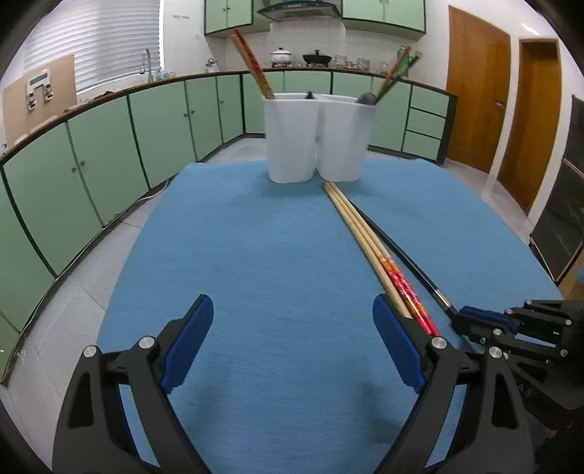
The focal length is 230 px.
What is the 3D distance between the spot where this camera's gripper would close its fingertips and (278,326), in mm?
37

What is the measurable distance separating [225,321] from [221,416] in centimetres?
7.2

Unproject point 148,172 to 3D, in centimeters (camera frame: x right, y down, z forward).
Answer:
(-96.7, -44.6, 121.9)

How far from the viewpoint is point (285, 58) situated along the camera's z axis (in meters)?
1.782

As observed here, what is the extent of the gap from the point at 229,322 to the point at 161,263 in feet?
0.334

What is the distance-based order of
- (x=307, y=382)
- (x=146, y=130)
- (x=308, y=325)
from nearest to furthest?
(x=307, y=382), (x=308, y=325), (x=146, y=130)

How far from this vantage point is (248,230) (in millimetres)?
234

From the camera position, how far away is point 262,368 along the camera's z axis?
12.9 centimetres

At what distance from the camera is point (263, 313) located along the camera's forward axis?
161 mm

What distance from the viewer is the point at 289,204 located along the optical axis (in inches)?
10.74

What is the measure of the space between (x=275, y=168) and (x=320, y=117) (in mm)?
94

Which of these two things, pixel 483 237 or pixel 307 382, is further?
pixel 483 237

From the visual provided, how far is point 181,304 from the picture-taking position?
0.163m

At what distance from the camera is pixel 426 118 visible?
1.572m

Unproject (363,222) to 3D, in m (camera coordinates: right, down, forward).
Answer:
(0.076, -0.018, 0.237)

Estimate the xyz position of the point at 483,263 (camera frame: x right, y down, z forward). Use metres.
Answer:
(0.222, 0.029, 0.192)

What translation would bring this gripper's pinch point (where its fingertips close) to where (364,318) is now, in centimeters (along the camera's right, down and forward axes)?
(5.4, 2.5, 2.6)

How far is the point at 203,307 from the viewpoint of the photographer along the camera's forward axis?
0.099m

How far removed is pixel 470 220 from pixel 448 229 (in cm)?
7.2

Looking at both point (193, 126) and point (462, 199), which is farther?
point (193, 126)

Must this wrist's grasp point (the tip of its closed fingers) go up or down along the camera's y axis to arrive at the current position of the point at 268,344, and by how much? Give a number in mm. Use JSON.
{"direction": "down", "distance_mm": 38}

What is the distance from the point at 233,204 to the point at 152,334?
0.601ft

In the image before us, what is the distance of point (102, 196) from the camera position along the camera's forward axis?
923 mm

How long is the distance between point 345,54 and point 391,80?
248.8cm

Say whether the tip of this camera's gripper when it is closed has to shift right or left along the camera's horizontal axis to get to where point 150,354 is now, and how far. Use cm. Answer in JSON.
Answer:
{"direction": "left", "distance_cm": 5.1}

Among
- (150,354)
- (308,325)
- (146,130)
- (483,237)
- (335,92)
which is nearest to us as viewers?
(150,354)

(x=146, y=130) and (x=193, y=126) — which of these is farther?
(x=193, y=126)
